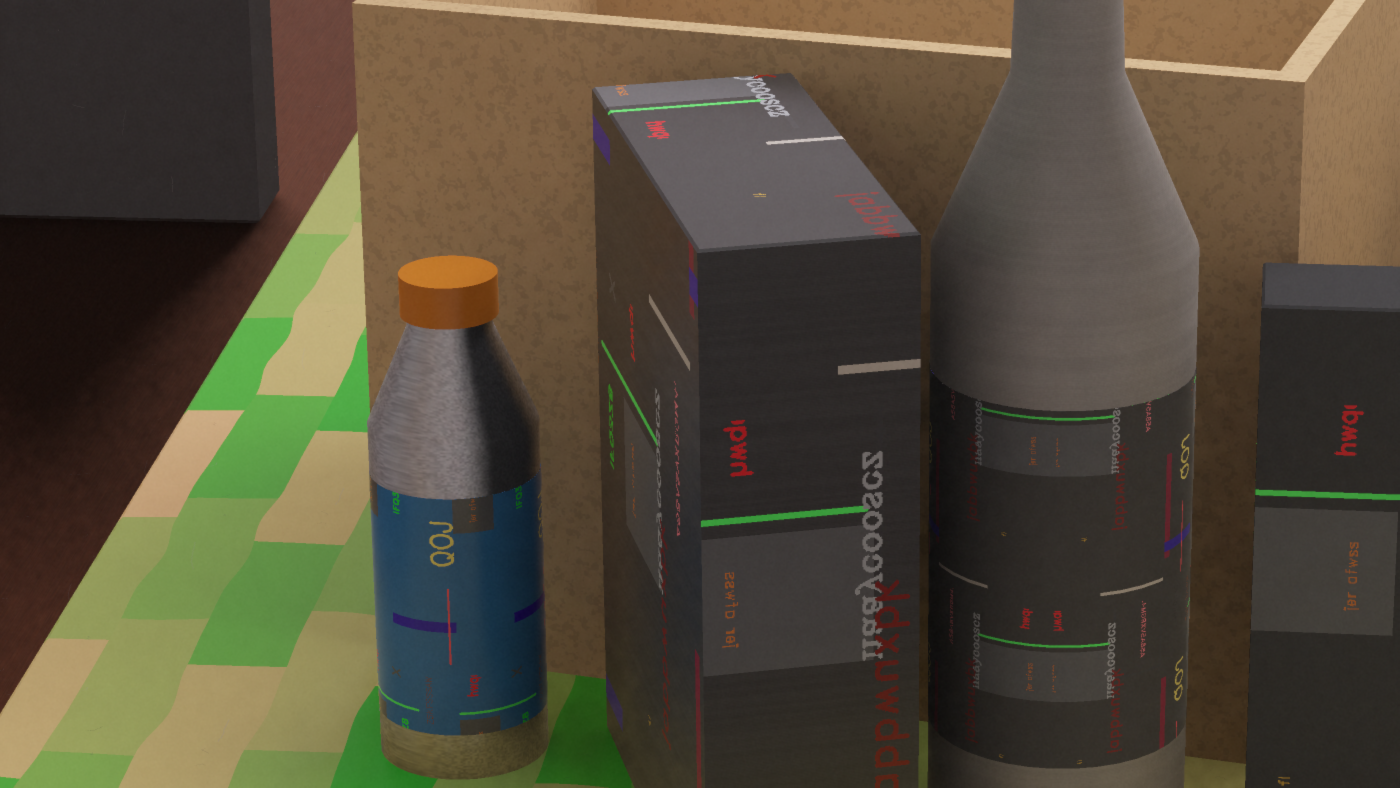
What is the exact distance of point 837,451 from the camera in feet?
3.892

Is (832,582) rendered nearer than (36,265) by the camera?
Yes

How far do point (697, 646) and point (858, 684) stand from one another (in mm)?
46

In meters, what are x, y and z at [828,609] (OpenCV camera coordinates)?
(0.035, 0.059, 1.202)

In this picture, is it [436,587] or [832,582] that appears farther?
[436,587]

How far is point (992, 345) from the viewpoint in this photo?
1212 mm

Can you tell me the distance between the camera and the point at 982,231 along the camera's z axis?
1210 mm

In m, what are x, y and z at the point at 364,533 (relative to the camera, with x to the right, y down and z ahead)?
(-0.118, 0.049, 1.526)

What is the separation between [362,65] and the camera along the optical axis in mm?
1361

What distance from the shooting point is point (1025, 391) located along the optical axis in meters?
1.212

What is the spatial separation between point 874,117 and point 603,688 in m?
0.217

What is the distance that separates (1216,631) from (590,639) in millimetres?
207

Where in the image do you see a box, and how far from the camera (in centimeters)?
(755,442), 118.0 centimeters

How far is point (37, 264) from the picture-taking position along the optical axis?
3810 mm

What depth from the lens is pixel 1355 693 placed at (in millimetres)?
1273

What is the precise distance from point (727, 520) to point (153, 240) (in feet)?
8.958

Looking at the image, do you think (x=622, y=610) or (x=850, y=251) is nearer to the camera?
(x=850, y=251)

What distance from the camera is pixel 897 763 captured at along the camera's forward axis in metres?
1.223
